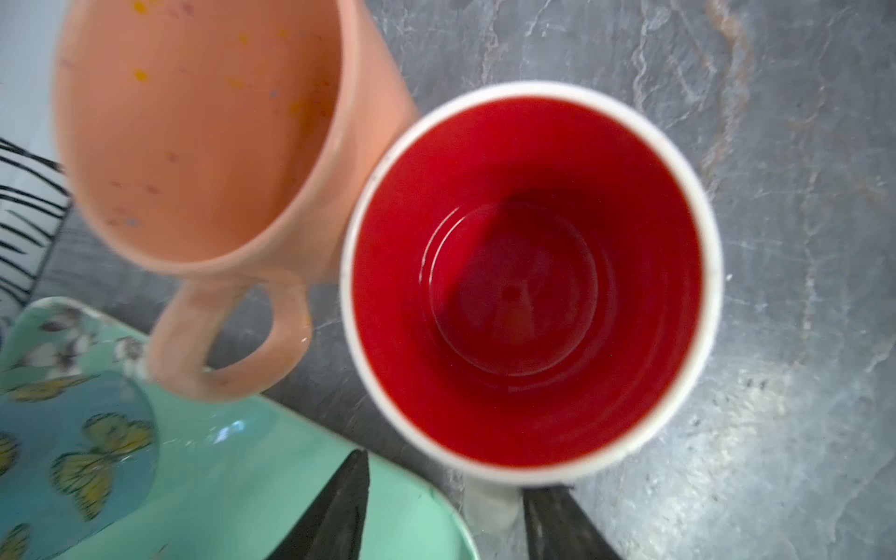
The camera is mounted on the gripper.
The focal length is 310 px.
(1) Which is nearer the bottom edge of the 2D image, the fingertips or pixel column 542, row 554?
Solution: Pixel column 542, row 554.
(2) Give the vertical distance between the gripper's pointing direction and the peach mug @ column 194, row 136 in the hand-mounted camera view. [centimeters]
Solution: Up: 8.2 centimetres.
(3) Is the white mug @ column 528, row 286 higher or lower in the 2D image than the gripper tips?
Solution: Higher.
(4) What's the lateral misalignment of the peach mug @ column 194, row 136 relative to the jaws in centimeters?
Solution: Left: 8.5 centimetres.
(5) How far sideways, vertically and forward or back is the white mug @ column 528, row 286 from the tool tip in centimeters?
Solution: Right: 3.8 centimetres, then up: 2.6 centimetres, then forward: 5.9 centimetres.
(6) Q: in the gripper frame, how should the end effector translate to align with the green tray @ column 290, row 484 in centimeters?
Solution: Left: 8.0 centimetres, then down: 7.6 centimetres.
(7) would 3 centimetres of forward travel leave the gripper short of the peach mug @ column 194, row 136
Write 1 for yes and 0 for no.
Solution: 1
